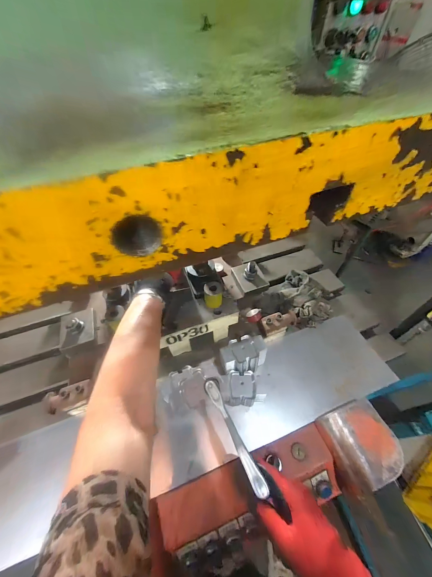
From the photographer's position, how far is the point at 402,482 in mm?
605

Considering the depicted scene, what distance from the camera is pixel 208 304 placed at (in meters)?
0.514

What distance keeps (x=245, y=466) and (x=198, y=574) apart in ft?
0.816

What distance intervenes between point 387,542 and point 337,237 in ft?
6.594

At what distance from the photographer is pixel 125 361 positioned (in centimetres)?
27.9

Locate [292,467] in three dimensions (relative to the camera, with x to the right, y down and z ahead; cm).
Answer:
(15.1, 35.3, 44.1)

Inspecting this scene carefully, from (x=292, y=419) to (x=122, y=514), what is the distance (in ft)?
1.430

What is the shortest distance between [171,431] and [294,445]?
0.866ft

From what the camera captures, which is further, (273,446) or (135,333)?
(273,446)

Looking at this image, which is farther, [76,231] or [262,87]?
[262,87]

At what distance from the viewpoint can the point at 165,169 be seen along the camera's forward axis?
11.8 centimetres

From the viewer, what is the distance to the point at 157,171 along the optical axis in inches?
4.60

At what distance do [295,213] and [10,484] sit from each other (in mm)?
747

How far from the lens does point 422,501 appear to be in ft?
1.736

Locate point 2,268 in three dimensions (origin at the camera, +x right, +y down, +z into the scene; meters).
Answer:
(-0.122, -0.011, 0.127)

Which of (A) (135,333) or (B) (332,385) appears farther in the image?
(B) (332,385)

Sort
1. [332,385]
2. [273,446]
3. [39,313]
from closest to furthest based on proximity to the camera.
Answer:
[273,446], [332,385], [39,313]

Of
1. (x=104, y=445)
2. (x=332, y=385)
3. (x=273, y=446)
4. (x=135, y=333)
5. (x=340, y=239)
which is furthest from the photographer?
(x=340, y=239)

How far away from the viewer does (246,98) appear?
0.159 m

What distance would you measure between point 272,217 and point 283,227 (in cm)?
1.8

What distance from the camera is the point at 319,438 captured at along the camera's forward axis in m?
0.475

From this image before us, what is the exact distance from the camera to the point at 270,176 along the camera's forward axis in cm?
14.4

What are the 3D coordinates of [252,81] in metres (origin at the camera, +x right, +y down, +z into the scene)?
(0.026, -0.151, 0.163)
